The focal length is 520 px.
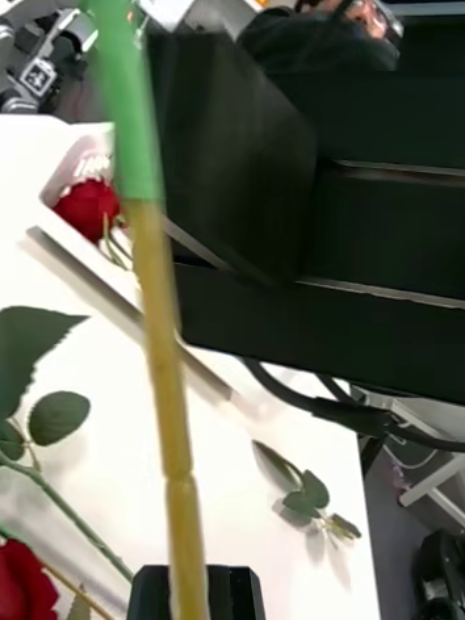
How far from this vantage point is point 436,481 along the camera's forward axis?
2.511 m

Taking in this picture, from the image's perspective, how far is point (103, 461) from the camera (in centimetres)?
39.6

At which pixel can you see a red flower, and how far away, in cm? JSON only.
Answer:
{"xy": [88, 208], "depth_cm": 55.7}

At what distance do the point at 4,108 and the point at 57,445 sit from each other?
6.510 feet

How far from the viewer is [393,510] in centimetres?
245.6

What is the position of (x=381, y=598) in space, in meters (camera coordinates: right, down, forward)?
(0.544, 1.054, 1.873)

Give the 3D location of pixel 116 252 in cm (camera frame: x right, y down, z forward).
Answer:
(-13.4, -6.6, 58.8)

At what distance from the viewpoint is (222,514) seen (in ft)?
1.477

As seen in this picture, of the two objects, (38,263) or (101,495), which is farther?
(38,263)

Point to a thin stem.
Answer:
(158, 336)

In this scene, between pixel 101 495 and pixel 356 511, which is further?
pixel 356 511

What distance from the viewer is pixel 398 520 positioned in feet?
7.894

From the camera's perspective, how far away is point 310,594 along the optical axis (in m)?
0.455

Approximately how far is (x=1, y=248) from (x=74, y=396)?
0.227 meters

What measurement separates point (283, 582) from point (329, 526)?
12.7cm

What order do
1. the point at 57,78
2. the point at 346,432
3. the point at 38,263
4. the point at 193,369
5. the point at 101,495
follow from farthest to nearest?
1. the point at 57,78
2. the point at 346,432
3. the point at 193,369
4. the point at 38,263
5. the point at 101,495

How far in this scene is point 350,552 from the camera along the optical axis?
21.67 inches

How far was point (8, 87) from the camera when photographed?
1.968 meters

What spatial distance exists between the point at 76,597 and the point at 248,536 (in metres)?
0.201
